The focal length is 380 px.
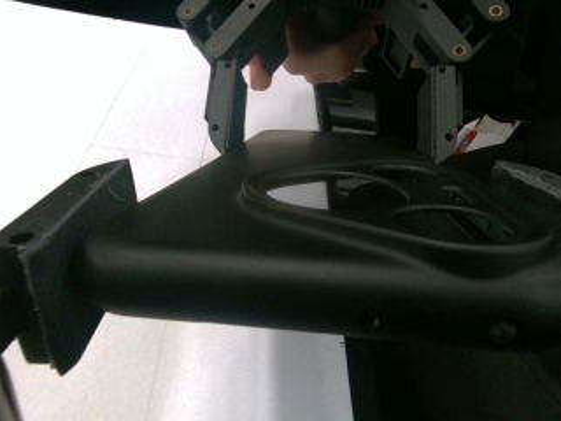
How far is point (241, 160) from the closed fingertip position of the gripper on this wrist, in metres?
0.028

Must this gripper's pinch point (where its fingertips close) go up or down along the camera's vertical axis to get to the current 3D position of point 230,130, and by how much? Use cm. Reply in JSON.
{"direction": "up", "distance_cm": 2.8}

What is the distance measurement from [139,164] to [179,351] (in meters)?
0.163

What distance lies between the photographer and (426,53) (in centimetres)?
15.7

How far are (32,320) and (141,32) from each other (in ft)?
1.580

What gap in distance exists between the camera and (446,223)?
77 millimetres

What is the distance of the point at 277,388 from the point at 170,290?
0.563ft

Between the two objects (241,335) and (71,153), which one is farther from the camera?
(71,153)

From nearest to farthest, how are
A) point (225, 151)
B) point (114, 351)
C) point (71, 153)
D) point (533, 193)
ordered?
point (533, 193)
point (225, 151)
point (114, 351)
point (71, 153)

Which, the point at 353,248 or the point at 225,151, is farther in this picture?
the point at 225,151

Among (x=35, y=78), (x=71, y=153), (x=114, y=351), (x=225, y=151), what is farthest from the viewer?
(x=35, y=78)

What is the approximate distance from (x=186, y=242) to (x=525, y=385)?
0.212 meters

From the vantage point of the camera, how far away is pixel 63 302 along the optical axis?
0.067m

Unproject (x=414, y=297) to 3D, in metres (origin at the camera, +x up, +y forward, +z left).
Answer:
(-0.014, 0.059, -0.021)

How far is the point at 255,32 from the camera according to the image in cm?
16.3

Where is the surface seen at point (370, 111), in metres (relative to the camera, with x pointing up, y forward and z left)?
(0.212, 0.813, -0.194)

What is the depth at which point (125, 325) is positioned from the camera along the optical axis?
0.728 ft

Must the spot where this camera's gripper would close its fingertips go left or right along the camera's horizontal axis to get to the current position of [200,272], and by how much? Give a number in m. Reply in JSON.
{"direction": "left", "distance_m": 0.019}

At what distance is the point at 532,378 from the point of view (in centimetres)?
19.5

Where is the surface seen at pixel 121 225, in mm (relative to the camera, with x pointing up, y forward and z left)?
(-3, 73, 30)

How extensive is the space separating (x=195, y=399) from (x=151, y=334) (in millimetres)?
45

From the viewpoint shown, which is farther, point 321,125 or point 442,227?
point 321,125

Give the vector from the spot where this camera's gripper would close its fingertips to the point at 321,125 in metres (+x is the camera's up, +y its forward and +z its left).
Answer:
(0.082, 0.279, -0.036)

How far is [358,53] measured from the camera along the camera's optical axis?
218 mm

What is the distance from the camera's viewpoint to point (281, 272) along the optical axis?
62mm

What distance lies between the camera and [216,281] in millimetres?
63

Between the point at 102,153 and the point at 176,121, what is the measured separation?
0.246 ft
